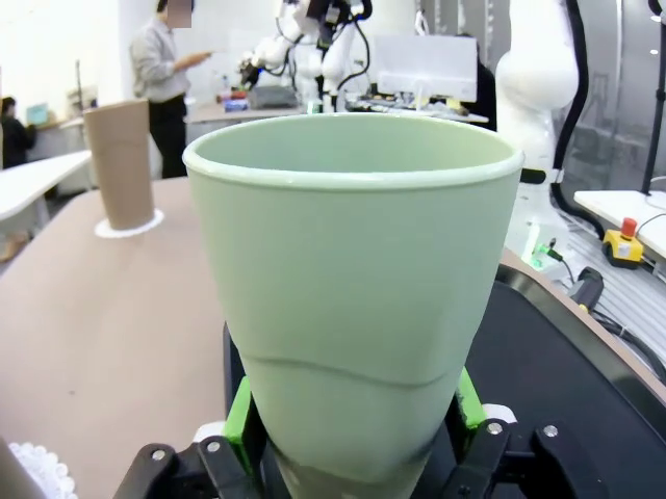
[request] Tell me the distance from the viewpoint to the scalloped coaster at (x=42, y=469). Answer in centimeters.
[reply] About 14.5 centimeters.
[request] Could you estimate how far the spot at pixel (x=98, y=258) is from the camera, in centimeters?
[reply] About 36.9 centimeters.
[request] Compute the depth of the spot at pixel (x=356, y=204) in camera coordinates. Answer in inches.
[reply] About 2.2 inches.
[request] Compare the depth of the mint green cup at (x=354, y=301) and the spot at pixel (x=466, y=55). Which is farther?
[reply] The spot at pixel (x=466, y=55).
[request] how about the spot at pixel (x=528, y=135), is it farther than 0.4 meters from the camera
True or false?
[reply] True.
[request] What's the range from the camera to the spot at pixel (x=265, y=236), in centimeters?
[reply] About 6.1 centimeters.
